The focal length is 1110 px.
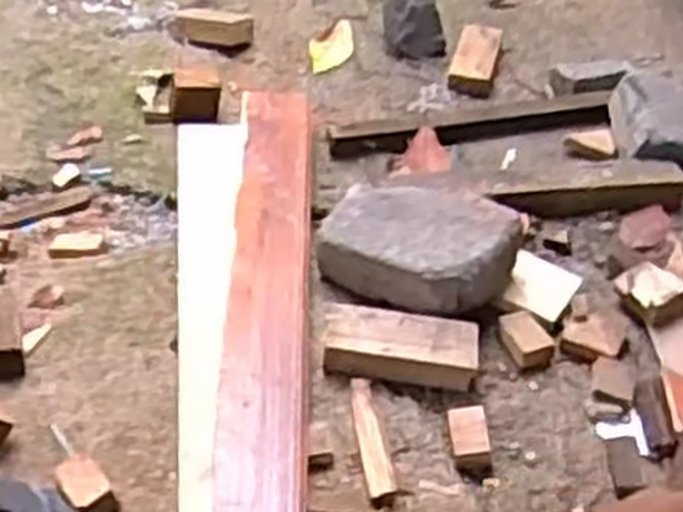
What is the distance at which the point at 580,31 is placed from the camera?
1623 mm

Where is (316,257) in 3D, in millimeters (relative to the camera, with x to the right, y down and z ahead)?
(-27, 2, 1218)

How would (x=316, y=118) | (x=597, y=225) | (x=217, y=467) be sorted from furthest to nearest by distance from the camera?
(x=316, y=118) → (x=597, y=225) → (x=217, y=467)

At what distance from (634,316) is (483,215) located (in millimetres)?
195

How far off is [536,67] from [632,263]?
16.20 inches

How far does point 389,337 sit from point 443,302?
71 mm

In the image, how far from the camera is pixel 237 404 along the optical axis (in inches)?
41.22

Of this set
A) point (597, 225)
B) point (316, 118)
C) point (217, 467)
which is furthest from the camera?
point (316, 118)

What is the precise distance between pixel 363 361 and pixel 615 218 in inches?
15.01

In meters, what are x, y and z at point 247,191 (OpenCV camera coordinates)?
(-0.110, -0.075, 1.285)

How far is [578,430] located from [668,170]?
0.397 metres

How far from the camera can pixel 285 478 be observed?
99.9cm

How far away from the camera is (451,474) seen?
1055 mm

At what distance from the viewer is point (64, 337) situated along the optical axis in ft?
3.782

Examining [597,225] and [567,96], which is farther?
[567,96]

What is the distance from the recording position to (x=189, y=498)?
986 millimetres

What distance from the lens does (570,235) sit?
1.287 m

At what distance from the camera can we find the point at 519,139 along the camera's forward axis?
144.2 centimetres

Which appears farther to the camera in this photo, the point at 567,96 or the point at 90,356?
the point at 567,96

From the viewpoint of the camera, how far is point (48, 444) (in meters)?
1.062

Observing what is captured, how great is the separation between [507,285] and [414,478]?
0.898 feet

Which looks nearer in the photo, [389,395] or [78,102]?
[389,395]

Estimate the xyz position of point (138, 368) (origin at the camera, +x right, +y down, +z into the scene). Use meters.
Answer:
(-0.206, 0.115, 1.119)
